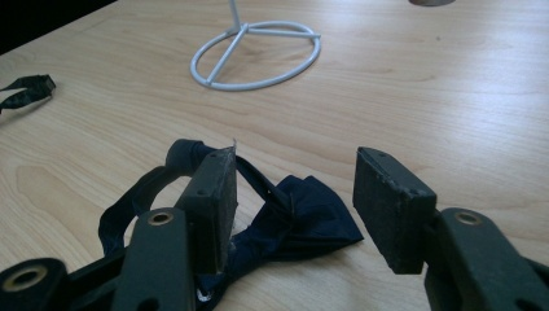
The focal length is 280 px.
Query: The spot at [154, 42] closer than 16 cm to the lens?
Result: no
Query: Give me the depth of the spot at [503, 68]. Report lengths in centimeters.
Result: Roughly 21.6 cm.
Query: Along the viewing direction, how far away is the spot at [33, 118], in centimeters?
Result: Roughly 28.3 cm.
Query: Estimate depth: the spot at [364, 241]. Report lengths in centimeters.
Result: Its depth is about 14.2 cm.
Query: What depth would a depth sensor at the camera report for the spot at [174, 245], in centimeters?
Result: Maybe 6.0 cm.
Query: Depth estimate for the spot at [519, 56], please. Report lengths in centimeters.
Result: About 22.3 cm.
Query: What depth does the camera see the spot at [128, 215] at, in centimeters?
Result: Looks like 12.2 cm.
